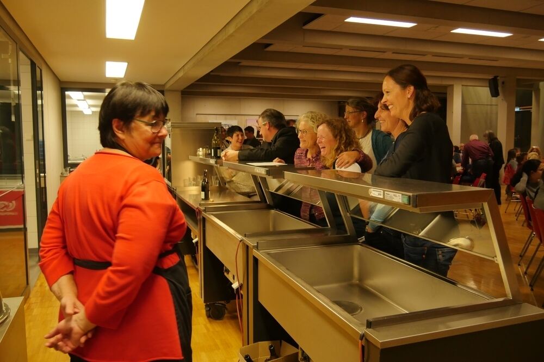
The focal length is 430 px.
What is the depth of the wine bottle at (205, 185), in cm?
396.9
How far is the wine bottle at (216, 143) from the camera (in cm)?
506.2
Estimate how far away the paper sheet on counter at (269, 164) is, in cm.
269.2
